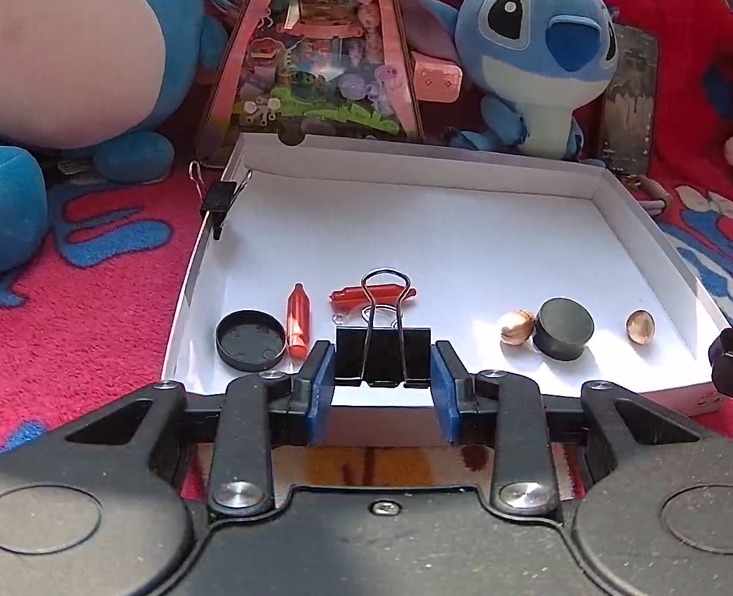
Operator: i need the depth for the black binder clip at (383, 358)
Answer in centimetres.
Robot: 15.4 cm, roughly.
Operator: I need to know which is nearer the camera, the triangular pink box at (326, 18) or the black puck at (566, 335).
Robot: The black puck is the nearer one.
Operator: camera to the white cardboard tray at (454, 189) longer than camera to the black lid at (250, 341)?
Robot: yes
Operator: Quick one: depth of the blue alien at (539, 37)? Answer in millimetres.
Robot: Roughly 307 mm.
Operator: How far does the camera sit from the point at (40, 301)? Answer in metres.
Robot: Close to 0.227 m.
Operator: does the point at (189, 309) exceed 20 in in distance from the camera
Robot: no
